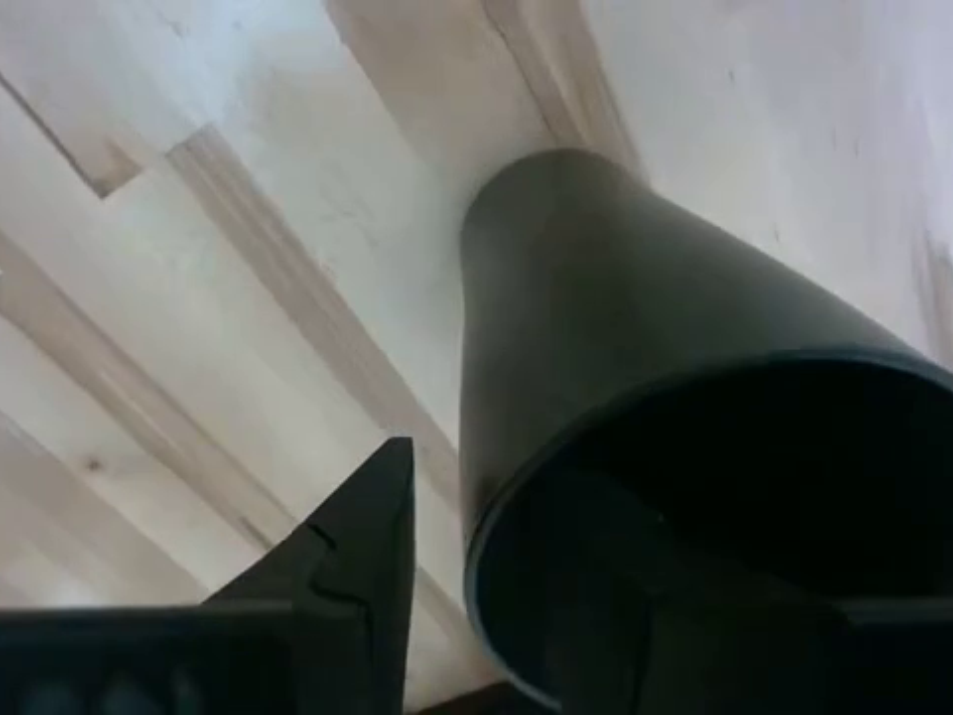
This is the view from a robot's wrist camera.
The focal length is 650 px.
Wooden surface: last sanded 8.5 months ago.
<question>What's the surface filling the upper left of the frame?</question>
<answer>light wood-plank surface</answer>
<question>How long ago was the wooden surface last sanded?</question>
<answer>8.5 months ago</answer>
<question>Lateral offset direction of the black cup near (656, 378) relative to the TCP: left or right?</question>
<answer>Right</answer>
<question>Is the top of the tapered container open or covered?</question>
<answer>It's open, with no lid on it.</answer>
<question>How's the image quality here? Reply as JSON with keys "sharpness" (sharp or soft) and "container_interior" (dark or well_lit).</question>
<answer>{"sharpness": "soft", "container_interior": "dark"}</answer>
